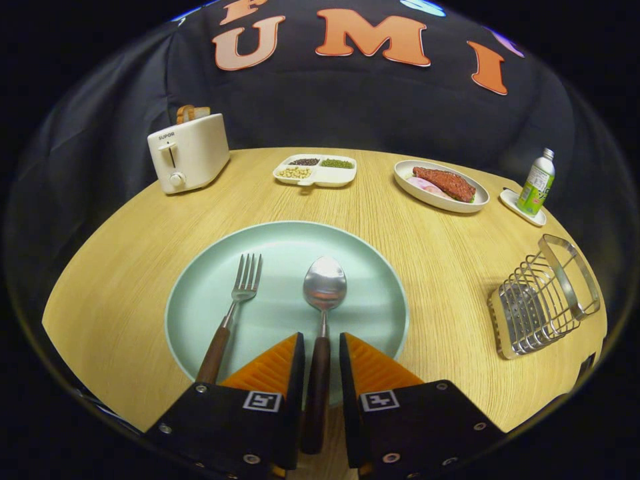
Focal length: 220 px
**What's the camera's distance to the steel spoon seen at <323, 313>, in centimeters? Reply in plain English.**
The estimated depth of the steel spoon seen at <323, 313> from the camera is 16.9 centimeters.

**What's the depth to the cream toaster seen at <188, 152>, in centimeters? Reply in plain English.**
The cream toaster seen at <188, 152> sits 32.1 centimeters from the camera.

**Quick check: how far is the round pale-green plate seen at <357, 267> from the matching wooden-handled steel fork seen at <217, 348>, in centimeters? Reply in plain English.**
The 3D distance between the round pale-green plate seen at <357, 267> and the matching wooden-handled steel fork seen at <217, 348> comes to 15.0 centimeters.

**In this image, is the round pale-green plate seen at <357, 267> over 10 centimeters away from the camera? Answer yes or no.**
Yes

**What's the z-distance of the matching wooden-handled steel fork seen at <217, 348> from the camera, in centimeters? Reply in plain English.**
The matching wooden-handled steel fork seen at <217, 348> lies at roughly 11.8 centimeters from the camera.

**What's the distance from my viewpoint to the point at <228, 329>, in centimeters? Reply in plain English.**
From the viewpoint of this photo, the point at <228, 329> is 13.8 centimeters away.

